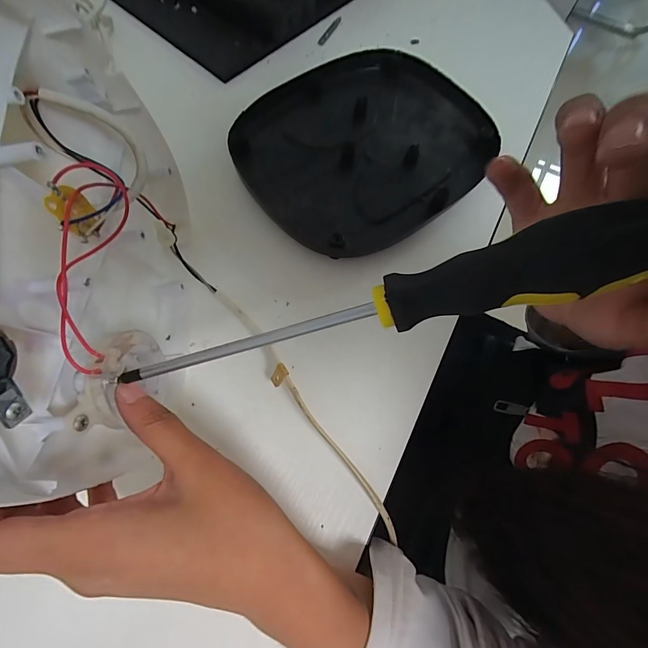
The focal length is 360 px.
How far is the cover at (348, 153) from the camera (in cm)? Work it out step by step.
Edges: (266, 215), (452, 81)
Physical size: about 20.7 cm
Size in the image = sqrt((452 - 266)^2 + (215 - 81)^2) = 229 px
Distance = focal length * physical size / size in the image = 360 * 20.7 / 229 = 32.5 cm
